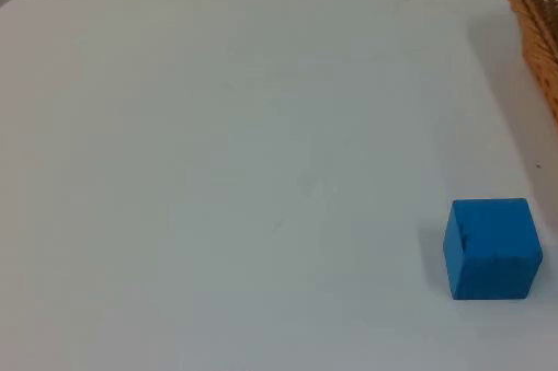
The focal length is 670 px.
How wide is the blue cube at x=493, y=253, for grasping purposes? around 67 mm
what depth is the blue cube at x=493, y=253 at around 424 mm
